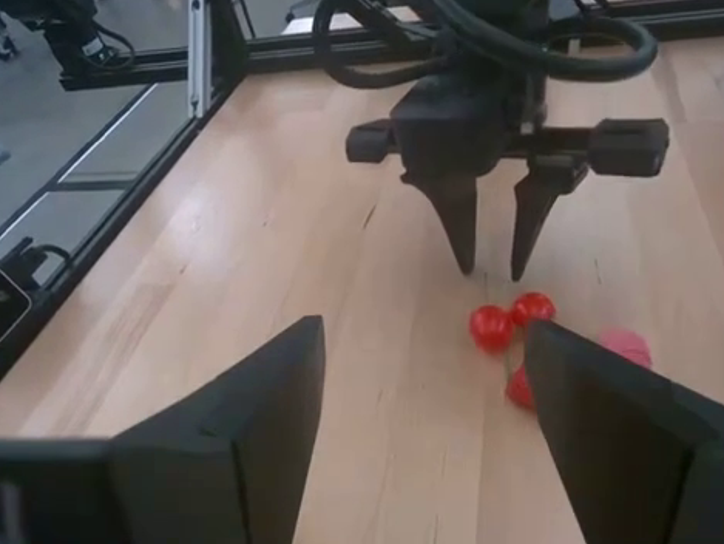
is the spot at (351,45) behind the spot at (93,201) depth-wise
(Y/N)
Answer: N
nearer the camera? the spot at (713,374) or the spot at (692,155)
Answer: spot at (713,374)
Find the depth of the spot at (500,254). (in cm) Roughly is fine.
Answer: 35
